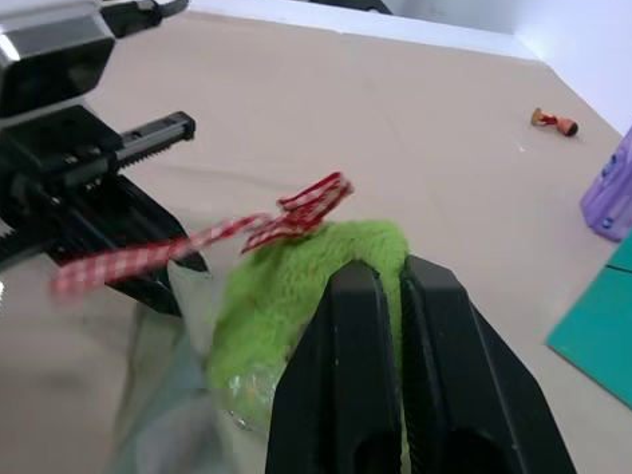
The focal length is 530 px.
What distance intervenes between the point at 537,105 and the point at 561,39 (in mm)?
180

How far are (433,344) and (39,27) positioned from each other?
0.16m

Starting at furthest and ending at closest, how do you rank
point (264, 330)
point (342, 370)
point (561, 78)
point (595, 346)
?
point (561, 78), point (595, 346), point (264, 330), point (342, 370)

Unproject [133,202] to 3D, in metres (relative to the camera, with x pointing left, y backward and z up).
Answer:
(0.078, -0.228, 0.015)

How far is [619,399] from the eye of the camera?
386 millimetres

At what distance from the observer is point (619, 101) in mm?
735

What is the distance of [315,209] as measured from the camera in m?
0.12

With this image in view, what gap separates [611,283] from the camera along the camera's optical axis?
1.178 feet

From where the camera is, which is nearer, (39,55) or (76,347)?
(39,55)

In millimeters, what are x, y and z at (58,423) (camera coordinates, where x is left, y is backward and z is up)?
(139, -292, -101)

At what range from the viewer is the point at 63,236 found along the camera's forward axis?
217 millimetres

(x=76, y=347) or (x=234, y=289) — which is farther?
(x=76, y=347)

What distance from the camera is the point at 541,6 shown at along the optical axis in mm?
879

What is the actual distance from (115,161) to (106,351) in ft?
0.50

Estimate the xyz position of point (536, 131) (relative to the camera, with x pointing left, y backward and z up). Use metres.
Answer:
(-0.291, -0.683, 0.139)

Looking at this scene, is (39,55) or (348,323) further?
(39,55)

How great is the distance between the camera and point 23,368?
31.0cm

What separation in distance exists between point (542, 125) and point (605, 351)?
405 millimetres

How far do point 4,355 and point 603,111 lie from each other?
0.80 metres

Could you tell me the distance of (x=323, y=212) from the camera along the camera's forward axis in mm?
119

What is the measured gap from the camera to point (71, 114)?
22.0 cm

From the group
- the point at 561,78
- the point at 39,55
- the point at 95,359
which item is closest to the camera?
the point at 39,55
